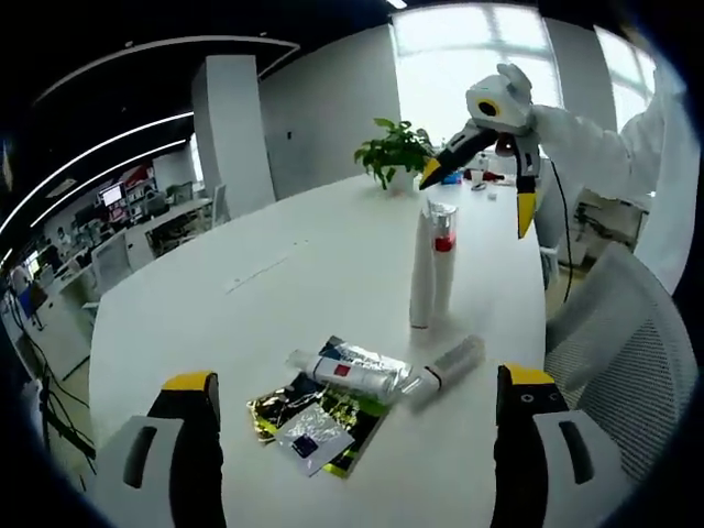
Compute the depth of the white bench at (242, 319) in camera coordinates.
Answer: roughly 37.1 cm
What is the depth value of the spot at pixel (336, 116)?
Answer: roughly 263.4 cm
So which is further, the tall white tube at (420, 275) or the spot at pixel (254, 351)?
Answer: the spot at pixel (254, 351)
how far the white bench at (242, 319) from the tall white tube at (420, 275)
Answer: roughly 31.4 cm
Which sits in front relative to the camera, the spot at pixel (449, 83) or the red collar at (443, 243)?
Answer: the red collar at (443, 243)
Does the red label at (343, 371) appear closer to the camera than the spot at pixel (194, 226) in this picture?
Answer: yes
